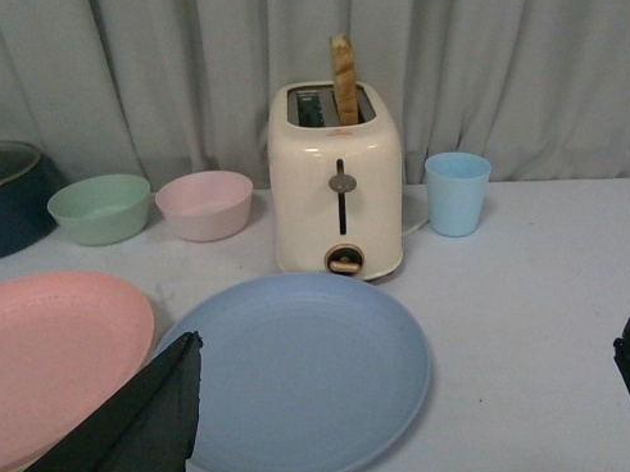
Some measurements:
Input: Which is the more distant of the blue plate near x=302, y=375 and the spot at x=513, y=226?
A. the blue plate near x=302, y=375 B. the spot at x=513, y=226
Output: B.
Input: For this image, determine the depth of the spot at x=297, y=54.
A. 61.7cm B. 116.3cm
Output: A.
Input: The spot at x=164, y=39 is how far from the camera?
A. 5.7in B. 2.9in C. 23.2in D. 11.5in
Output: C.
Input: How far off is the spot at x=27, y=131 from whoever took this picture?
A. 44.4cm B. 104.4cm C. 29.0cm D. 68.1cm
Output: D.
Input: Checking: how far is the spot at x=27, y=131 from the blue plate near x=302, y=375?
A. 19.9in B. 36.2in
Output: A.
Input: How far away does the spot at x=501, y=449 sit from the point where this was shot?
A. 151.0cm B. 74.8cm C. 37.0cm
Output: C.
